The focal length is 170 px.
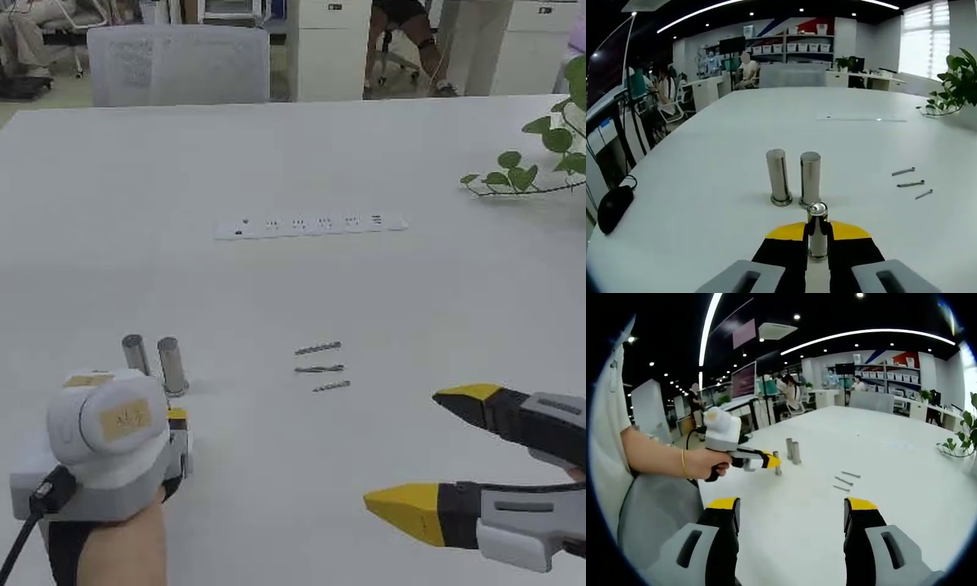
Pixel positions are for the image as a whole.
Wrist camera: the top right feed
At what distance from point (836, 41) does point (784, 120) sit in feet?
16.799

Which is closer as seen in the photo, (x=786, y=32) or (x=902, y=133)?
(x=902, y=133)

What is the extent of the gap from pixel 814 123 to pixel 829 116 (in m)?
0.069

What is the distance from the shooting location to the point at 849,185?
8.08 inches

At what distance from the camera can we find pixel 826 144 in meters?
0.310

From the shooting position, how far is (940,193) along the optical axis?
0.152 metres

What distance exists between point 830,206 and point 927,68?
358.7 cm

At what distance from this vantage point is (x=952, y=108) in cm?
39.9

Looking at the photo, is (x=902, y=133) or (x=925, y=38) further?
(x=925, y=38)

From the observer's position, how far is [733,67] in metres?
3.527

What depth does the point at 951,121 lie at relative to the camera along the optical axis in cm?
43.3

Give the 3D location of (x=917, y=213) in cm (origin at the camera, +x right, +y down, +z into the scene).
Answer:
(16.1, 8.3, 13.9)

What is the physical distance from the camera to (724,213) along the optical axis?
0.182 meters

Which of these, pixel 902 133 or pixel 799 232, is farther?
pixel 902 133

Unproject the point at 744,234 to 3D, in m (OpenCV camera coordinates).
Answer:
(-0.042, 0.091, 0.154)

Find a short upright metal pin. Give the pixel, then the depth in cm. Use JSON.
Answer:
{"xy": [817, 229], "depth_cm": 10.6}

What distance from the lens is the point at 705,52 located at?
14.847 ft

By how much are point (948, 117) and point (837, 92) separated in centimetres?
59.2
